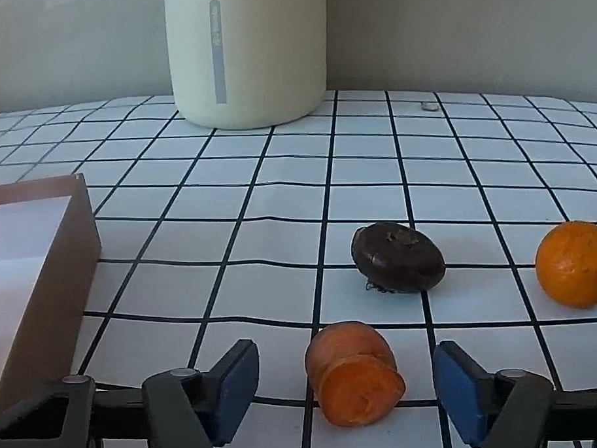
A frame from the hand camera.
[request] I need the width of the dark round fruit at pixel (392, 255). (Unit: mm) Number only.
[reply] 39
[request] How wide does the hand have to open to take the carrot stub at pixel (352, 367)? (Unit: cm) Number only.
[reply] 2.8
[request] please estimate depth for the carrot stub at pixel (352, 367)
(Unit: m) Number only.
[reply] 0.146
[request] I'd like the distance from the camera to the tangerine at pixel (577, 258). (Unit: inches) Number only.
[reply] 7.5
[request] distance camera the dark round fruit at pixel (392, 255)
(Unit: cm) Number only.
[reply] 20.3
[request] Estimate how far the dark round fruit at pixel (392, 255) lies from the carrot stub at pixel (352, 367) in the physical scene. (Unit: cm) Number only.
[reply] 6.8
